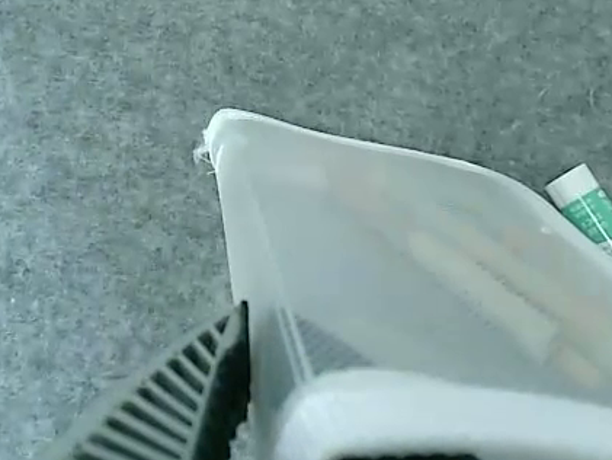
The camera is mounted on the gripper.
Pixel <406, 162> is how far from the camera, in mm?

Its depth is about 264 millimeters.

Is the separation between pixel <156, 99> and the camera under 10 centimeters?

Nope.

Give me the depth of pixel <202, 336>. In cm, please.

Its depth is about 12.4 centimeters.

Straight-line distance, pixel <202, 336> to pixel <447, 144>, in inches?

Best guess: 7.3 inches.

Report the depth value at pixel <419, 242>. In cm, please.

The depth is 23.8 centimeters.

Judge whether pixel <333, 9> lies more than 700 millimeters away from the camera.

Nope.

